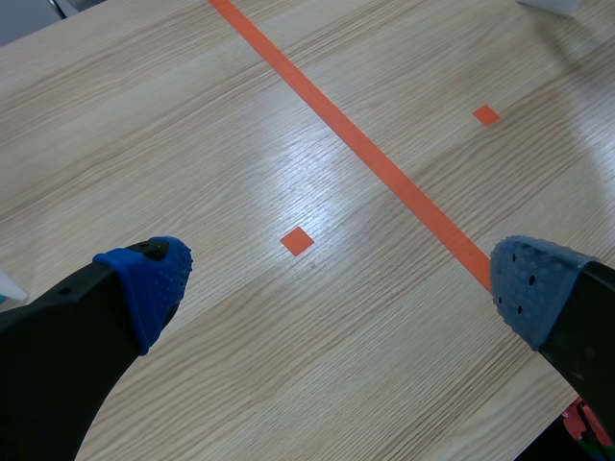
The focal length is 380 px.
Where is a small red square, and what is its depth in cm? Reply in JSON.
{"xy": [298, 240], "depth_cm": 30.8}
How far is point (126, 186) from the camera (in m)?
0.337
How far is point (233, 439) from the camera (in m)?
0.252
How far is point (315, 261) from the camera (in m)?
0.300
